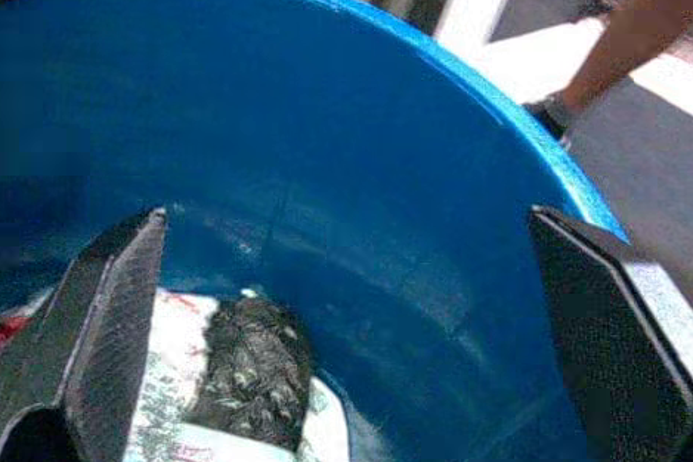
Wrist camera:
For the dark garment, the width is 5.7 centimetres.
